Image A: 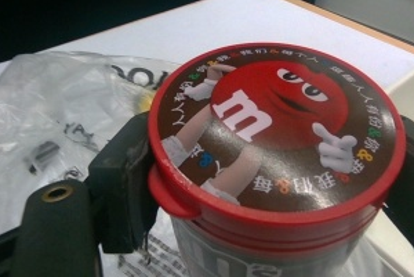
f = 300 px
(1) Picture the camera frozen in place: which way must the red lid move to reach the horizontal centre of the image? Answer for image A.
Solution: left
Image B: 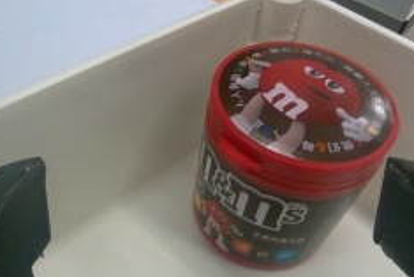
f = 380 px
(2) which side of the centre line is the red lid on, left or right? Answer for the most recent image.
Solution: right
